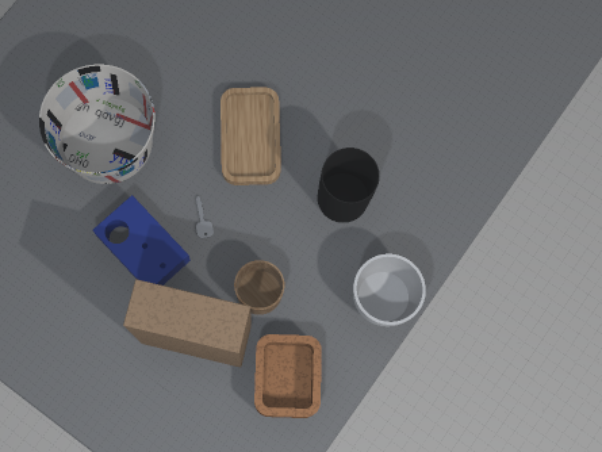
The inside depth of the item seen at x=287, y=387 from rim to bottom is 3cm.
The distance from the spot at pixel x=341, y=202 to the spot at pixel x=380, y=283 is 12cm.
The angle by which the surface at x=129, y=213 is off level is 1°.
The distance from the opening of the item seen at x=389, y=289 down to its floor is 5cm.
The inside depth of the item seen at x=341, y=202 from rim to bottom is 9cm.
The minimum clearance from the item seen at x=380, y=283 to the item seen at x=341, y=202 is 6cm.
